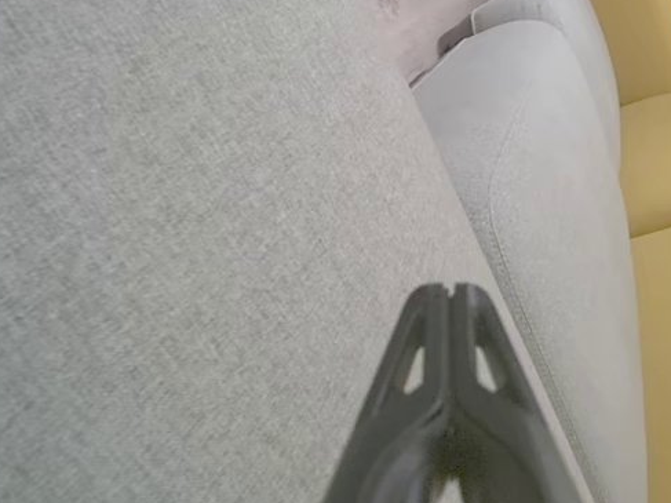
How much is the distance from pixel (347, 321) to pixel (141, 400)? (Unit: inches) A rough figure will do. 4 inches.
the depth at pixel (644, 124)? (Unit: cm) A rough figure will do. 229 centimeters.
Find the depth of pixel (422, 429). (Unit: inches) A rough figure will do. 3 inches.
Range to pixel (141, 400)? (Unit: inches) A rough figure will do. 6 inches.
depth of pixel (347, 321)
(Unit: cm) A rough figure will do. 24 centimeters.
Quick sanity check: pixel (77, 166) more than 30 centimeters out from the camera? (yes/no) No.
